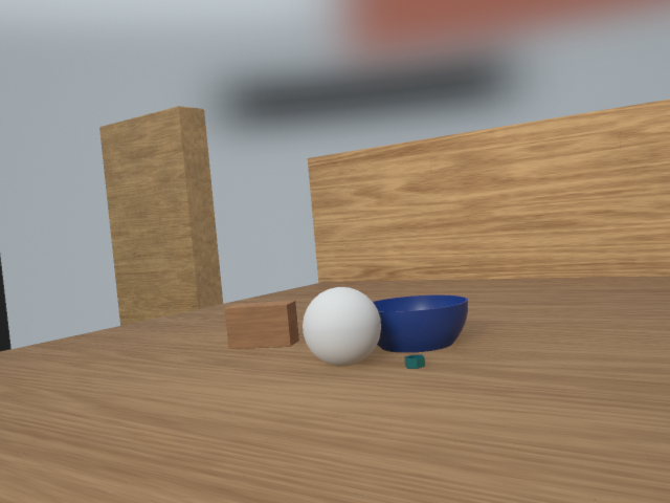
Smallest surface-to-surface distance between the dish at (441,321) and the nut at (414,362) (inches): 1.1
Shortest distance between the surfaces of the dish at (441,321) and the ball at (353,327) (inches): 0.2
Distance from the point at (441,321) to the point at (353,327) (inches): 3.0
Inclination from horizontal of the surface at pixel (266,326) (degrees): 90
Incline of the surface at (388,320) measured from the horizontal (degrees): 83
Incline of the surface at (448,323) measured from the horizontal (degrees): 74
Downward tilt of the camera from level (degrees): 3
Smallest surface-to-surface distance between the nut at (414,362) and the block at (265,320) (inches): 5.5
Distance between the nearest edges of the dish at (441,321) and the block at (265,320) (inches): 2.7
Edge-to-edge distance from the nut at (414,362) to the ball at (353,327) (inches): 0.9
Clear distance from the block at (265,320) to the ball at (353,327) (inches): 2.8
